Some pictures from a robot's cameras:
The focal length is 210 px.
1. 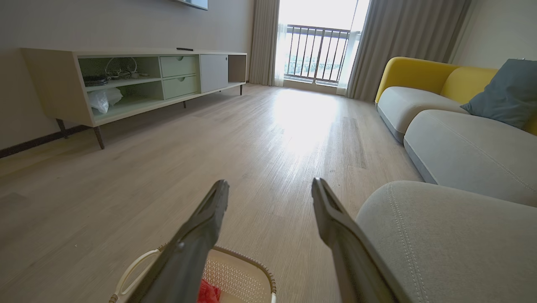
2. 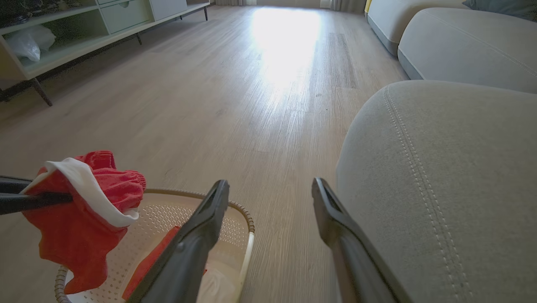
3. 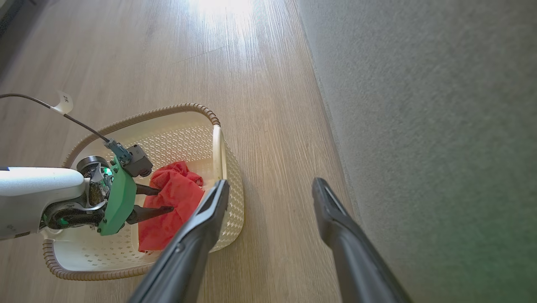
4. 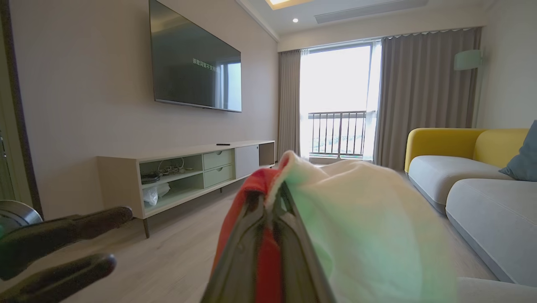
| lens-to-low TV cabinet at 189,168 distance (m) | 1.65 |
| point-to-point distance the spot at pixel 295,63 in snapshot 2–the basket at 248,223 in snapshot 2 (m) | 1.22 |
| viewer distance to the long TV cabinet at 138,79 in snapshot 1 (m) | 1.30 |
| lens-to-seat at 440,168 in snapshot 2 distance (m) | 0.21 |
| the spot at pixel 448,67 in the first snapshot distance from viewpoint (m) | 2.08 |
